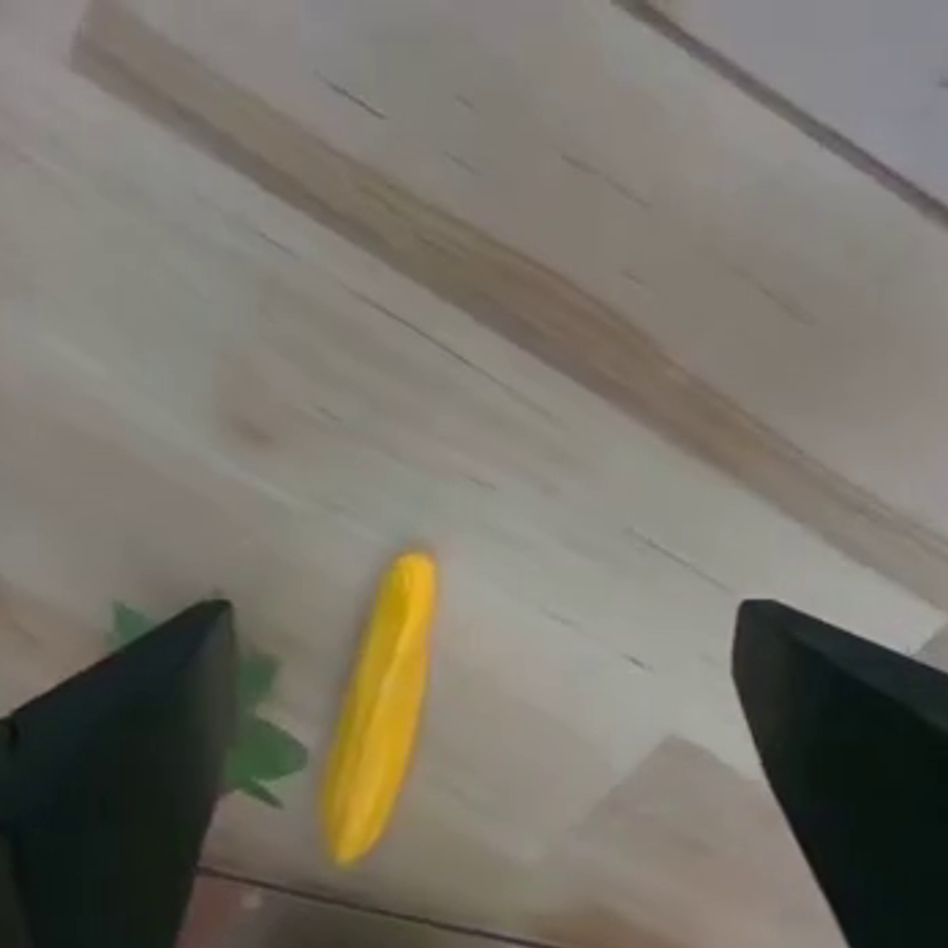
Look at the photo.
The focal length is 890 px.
The span of the yellow banana from edge to edge is 1.3 centimetres.
From where the picture was taken, the yellow banana is about 15.2 centimetres away.
